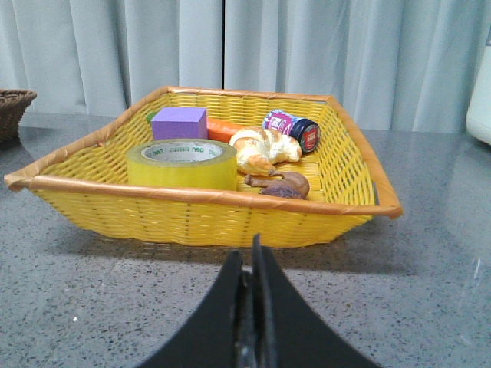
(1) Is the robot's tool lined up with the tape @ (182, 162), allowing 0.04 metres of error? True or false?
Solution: false
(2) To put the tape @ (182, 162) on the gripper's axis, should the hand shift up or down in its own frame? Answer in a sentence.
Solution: For pointing at the tape @ (182, 162), the required vertical shift in the gripper frame is down.
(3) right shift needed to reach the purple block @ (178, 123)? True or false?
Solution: false
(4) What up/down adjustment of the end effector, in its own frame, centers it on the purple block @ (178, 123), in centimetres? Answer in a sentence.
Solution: The up/down move of the end effector in its own frame that lines it up with the purple block @ (178, 123) is 3 centimetres down.
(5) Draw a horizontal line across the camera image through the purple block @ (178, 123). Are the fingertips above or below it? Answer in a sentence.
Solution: In the camera image, the fingertips are below the purple block @ (178, 123).
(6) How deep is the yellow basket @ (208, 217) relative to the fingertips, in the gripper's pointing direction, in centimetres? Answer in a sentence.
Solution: Along where the gripper points, the separation between its tips and the yellow basket @ (208, 217) is 16 centimetres.
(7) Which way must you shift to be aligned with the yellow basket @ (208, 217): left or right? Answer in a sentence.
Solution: In this image, the yellow basket @ (208, 217) sits on the gripper's left.
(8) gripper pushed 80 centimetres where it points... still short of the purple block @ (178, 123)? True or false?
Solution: false
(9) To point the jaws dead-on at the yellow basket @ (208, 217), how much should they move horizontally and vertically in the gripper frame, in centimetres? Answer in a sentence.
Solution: Aligning the claw with the yellow basket @ (208, 217) in gripper coordinates takes 3 centimetres left and 6 centimetres down.
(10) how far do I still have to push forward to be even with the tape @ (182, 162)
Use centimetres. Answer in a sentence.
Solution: Ignoring sideways offset, the tape @ (182, 162) is ahead of the fingertips along the tool axis by 23 centimetres.
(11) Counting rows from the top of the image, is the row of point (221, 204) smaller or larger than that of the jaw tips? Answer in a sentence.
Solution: The row number is smaller for point (221, 204).
